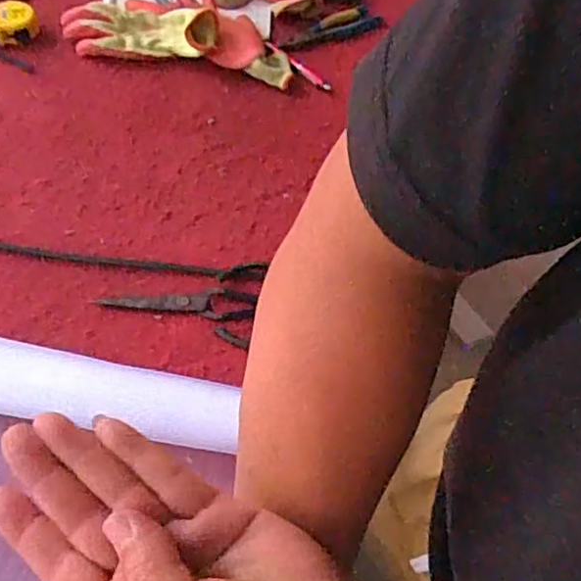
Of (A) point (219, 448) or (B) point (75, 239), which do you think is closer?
(A) point (219, 448)

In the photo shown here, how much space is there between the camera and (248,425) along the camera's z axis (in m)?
0.313

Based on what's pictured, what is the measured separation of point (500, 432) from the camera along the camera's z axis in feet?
1.214

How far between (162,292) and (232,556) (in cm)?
45.6

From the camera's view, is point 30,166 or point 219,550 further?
point 30,166

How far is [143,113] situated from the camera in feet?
2.976

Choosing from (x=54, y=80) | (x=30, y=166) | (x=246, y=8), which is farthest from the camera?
(x=246, y=8)

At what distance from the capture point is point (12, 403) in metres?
0.569

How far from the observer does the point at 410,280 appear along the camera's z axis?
0.909 ft

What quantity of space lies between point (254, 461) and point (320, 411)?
0.175 feet

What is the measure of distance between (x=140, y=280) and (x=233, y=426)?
231 mm

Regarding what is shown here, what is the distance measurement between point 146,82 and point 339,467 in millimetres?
783

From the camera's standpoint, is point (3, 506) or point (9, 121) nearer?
point (3, 506)

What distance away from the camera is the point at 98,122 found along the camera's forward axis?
2.914 feet

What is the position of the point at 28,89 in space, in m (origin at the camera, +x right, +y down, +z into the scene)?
(-0.372, -0.281, 0.920)

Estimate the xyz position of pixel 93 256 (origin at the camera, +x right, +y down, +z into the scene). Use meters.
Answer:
(-0.225, -0.037, 0.722)

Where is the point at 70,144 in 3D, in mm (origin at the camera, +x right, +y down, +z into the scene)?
(-293, -190, 854)

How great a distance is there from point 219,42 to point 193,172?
0.235 metres

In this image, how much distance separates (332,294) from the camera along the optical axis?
0.279 m

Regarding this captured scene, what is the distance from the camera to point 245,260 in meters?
0.738

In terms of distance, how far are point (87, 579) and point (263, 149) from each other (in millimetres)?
695

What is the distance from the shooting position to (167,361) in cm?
65.0

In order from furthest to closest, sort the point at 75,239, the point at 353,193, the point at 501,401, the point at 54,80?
the point at 54,80, the point at 75,239, the point at 501,401, the point at 353,193
